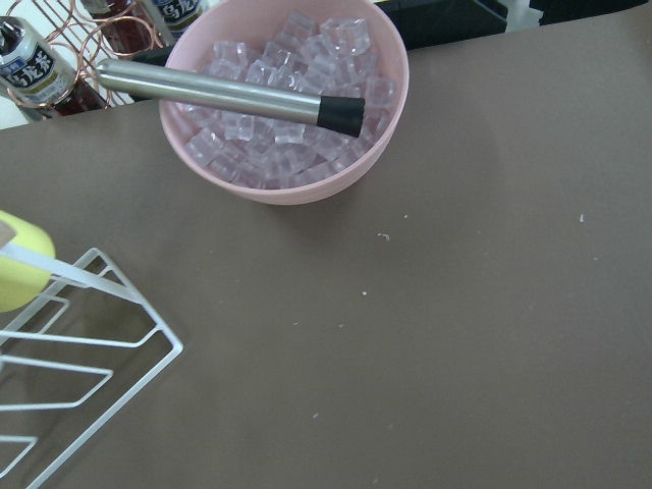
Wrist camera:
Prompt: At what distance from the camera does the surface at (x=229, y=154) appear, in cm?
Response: I'd say 40.5 cm.

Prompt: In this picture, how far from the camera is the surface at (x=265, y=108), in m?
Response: 0.358 m.

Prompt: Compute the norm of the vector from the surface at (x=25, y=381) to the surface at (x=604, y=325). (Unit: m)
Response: I'd say 0.490 m.

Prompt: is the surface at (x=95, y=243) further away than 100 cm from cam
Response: No

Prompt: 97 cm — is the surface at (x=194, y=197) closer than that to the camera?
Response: Yes

